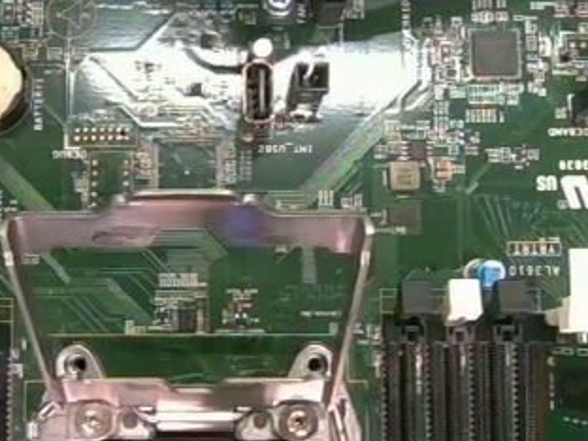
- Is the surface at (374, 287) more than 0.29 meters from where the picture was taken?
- no
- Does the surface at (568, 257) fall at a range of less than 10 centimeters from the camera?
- no
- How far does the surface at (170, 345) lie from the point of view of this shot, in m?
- The surface at (170, 345) lies at roughly 0.172 meters from the camera.
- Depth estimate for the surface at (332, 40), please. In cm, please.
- The surface at (332, 40) appears at a camera distance of 18.7 centimeters.
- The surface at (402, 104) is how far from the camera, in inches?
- Relative to the camera, the surface at (402, 104) sits at a depth of 7.3 inches.
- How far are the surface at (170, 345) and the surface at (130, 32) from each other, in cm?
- The straight-line distance between the surface at (170, 345) and the surface at (130, 32) is 7.6 centimeters.
